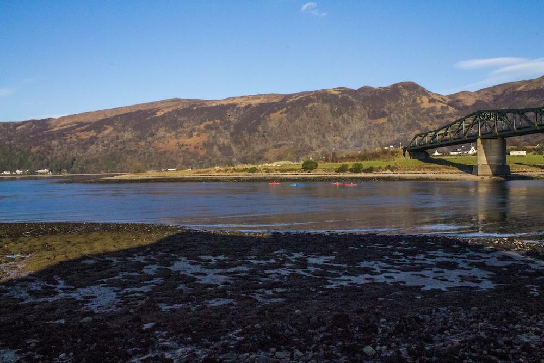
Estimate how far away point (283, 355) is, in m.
9.031
